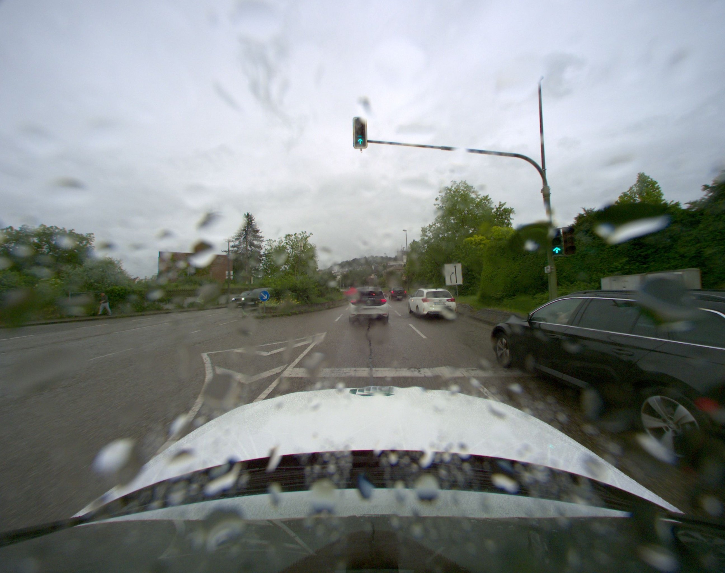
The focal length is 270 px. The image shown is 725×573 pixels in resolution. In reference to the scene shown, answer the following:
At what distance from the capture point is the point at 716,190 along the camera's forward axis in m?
6.42

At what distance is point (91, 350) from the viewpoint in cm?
709

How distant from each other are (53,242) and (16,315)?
43181 millimetres

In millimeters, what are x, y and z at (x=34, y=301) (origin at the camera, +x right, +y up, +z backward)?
(-22260, -1069, -18136)

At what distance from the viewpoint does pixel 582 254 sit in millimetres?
9495

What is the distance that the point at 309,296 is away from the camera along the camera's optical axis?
1794cm

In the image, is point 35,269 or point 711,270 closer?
point 711,270

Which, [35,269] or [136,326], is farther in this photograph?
[35,269]

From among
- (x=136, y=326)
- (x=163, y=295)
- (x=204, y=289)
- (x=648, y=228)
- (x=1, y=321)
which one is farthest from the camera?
(x=204, y=289)

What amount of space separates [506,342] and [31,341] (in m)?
13.9

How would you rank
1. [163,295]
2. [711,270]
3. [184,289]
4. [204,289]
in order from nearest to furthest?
[711,270] → [163,295] → [184,289] → [204,289]

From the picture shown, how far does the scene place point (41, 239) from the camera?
148 feet

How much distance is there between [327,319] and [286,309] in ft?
12.5

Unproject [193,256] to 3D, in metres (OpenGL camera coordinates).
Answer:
(-35.72, 5.67, -55.84)

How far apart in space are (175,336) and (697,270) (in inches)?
574

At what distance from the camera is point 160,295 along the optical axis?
23.3 meters

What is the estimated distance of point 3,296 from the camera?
17286 millimetres

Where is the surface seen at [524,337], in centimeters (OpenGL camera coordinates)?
(259, -85, -450)

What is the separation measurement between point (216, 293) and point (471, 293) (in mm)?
25509

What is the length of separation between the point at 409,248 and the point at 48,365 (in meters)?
35.4

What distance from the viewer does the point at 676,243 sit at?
716 centimetres

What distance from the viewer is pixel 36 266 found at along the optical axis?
140 feet

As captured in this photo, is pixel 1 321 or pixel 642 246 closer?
pixel 642 246
